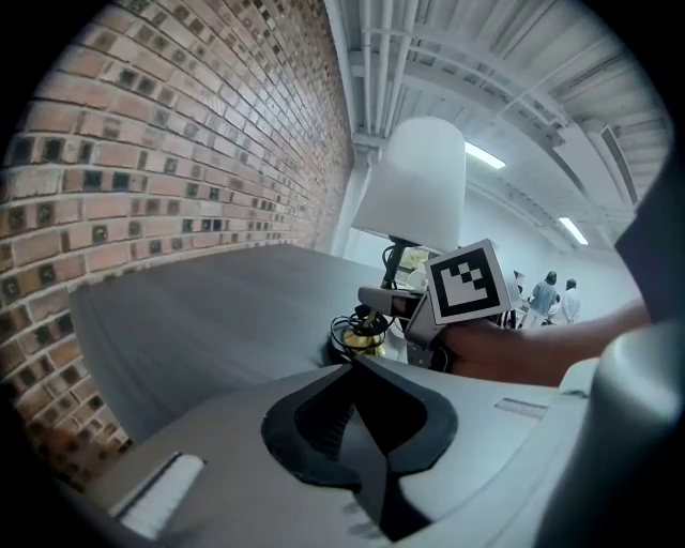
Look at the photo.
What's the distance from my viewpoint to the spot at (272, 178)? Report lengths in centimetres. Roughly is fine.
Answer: About 77 centimetres.
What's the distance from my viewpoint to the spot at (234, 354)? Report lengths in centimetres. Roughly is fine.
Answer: About 20 centimetres.
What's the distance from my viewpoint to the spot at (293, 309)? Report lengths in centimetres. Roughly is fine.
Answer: About 36 centimetres.
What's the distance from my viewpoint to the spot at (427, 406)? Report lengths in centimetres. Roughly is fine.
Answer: About 5 centimetres.
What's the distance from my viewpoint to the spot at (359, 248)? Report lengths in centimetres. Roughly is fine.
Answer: About 318 centimetres.
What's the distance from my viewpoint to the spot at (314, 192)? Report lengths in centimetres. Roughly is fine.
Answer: About 143 centimetres.
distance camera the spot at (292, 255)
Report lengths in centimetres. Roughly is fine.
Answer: The camera is 87 centimetres from the spot at (292, 255).
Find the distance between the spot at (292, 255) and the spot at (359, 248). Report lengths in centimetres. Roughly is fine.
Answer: Looks like 241 centimetres.
